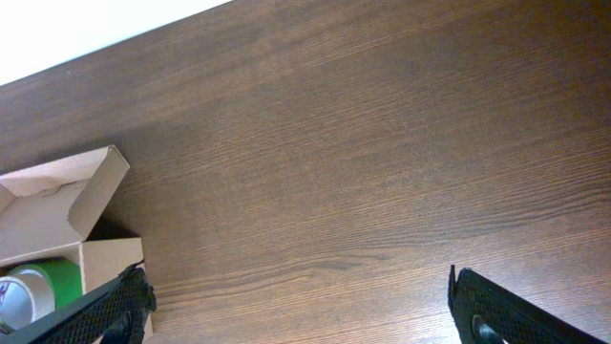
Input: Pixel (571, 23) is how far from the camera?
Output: around 394 millimetres
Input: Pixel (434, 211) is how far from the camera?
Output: around 386 millimetres
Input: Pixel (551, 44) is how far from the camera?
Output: around 394 millimetres
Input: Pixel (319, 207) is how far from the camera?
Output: around 409 millimetres
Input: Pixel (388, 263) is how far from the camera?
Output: around 385 millimetres
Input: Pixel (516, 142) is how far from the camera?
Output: around 383 millimetres
